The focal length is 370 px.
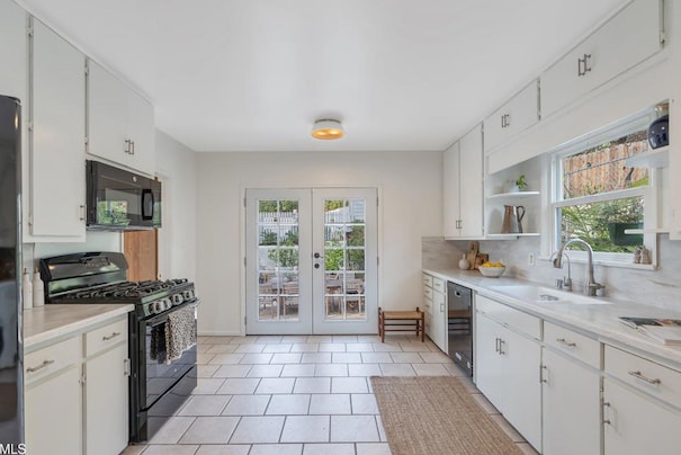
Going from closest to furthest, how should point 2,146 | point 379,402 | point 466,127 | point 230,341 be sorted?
point 2,146, point 379,402, point 466,127, point 230,341

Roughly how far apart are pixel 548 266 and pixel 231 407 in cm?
278

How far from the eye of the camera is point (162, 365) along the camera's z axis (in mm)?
2413

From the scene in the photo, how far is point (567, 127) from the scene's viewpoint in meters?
2.22

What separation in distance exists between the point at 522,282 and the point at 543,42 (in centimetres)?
202

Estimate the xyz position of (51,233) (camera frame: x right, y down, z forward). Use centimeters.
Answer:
(-153, 3, 195)

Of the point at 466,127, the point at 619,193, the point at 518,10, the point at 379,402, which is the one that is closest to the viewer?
the point at 518,10

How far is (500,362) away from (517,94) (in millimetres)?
1967

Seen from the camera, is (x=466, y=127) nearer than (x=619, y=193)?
No

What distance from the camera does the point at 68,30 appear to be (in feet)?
6.51

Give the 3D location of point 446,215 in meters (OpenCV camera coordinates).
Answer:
(1.33, -0.15, 4.64)

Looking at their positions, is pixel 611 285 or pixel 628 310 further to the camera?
pixel 611 285

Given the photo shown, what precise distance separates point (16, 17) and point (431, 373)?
3.73m

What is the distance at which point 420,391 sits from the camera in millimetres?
3014

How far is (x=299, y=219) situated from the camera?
15.5 feet

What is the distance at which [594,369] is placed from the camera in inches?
64.2

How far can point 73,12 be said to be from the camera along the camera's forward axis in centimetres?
183

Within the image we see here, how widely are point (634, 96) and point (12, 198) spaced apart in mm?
2476

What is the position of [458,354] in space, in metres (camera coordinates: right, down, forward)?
(1.09, 1.17, 3.41)

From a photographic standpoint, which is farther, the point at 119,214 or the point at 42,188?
the point at 119,214

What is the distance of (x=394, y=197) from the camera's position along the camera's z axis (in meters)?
4.76

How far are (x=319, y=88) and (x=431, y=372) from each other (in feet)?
8.81

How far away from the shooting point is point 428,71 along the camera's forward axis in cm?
246
